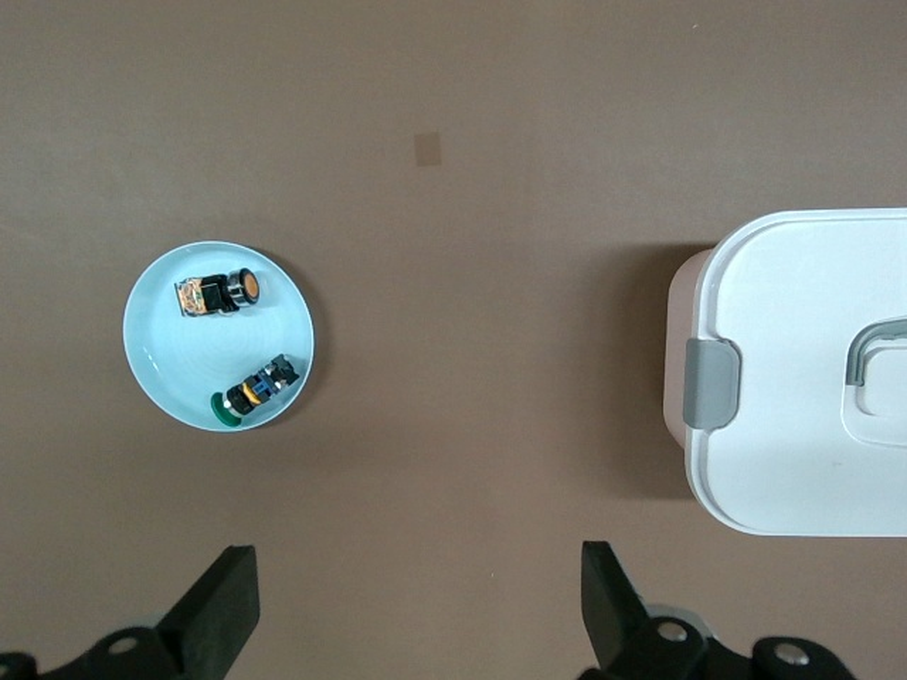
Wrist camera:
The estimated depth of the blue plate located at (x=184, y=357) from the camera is 54 centimeters.
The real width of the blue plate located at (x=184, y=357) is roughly 18 centimeters.
